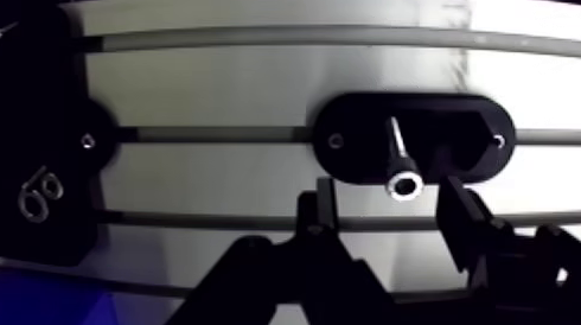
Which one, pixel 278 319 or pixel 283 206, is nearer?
pixel 283 206

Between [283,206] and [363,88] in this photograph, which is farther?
[283,206]

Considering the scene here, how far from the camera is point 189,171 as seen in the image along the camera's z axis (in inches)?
9.43

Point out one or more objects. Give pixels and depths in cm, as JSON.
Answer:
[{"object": "black oval holder", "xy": [348, 136], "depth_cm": 21.7}]

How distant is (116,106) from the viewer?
0.758 ft

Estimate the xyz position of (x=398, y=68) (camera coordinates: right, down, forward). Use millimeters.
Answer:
(53, -46, 215)

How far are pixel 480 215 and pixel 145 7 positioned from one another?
0.597 ft

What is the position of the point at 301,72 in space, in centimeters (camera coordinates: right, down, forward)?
(0.5, -4.4, 21.9)

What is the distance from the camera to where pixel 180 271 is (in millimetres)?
261

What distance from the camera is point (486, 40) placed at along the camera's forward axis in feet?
0.692

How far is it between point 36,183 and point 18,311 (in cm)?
7.9

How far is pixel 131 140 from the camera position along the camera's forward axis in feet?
0.793

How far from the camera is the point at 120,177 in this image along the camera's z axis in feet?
0.800

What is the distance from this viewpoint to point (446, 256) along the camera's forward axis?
247 millimetres

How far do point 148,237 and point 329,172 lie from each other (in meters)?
0.114

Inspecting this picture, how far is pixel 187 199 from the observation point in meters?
0.245

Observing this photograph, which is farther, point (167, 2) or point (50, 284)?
point (50, 284)

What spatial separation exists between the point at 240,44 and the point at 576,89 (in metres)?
0.182
